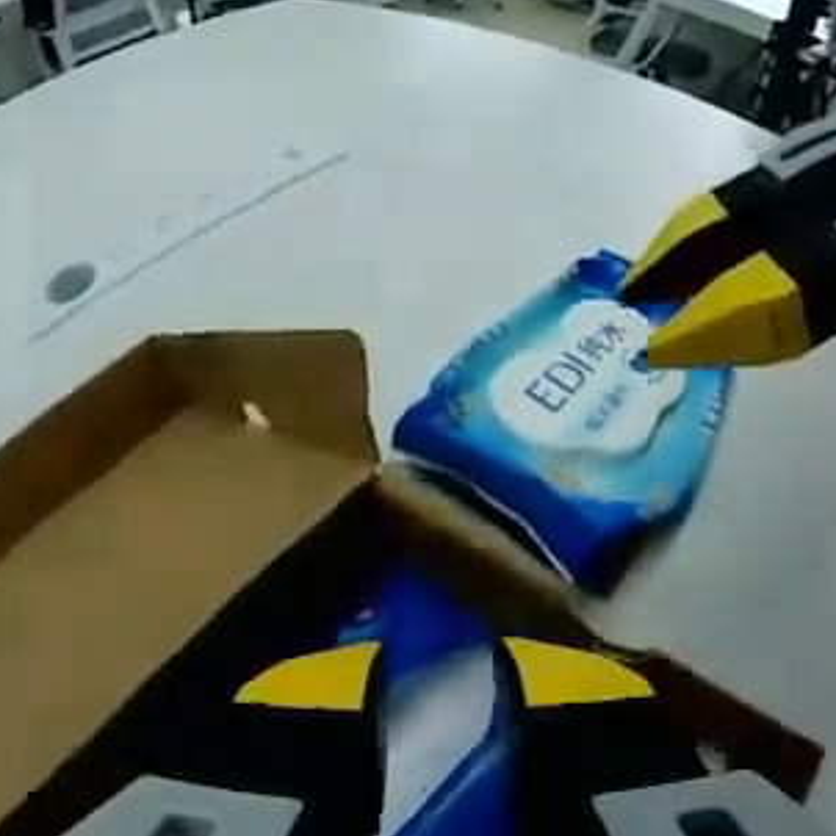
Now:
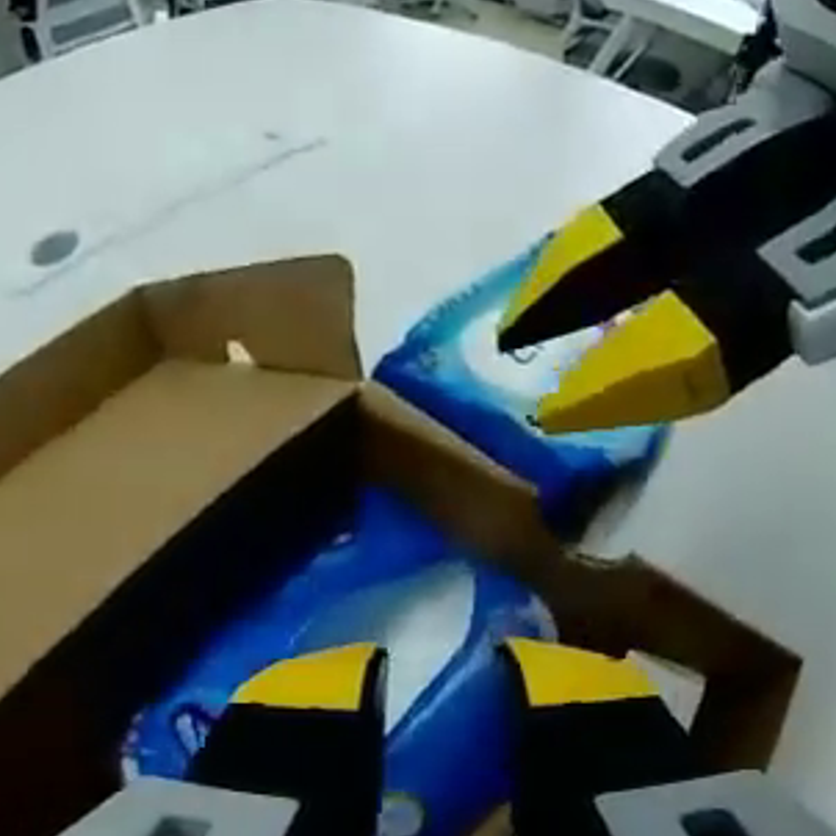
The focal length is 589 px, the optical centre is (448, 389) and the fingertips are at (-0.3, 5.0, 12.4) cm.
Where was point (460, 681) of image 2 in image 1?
[478, 773]
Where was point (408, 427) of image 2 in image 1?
[425, 511]
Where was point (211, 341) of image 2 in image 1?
[228, 399]
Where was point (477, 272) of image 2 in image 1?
[505, 308]
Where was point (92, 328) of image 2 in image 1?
[108, 381]
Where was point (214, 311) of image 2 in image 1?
[228, 372]
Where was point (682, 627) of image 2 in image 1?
[707, 715]
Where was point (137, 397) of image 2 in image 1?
[159, 448]
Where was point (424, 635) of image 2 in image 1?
[445, 727]
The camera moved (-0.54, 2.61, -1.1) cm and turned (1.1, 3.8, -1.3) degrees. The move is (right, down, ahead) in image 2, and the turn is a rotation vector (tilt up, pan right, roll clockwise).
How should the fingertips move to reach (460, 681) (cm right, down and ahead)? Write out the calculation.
Match in image 1: (478, 773)
Lens distortion: too large to triangulate
Estimated depth: about 13.8 cm
Right of the camera: about 0.3 cm
Down from the camera: about 7.5 cm
From the fingertips = (right, down, depth) - fingertips = (0.3, 7.5, 13.8) - (-0.3, 5.0, 12.4) = (0.6, 2.5, 1.4) cm
Between the fingers? no
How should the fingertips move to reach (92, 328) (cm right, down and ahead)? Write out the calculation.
Match in image 1: (108, 381)
Lens distortion: too large to triangulate
Estimated depth: about 23.7 cm
Right of the camera: about -16.5 cm
Down from the camera: about -2.8 cm
From the fingertips = (right, down, depth) - fingertips = (-16.5, -2.8, 23.7) - (-0.3, 5.0, 12.4) = (-16.2, -7.8, 11.3) cm
Between the fingers? no
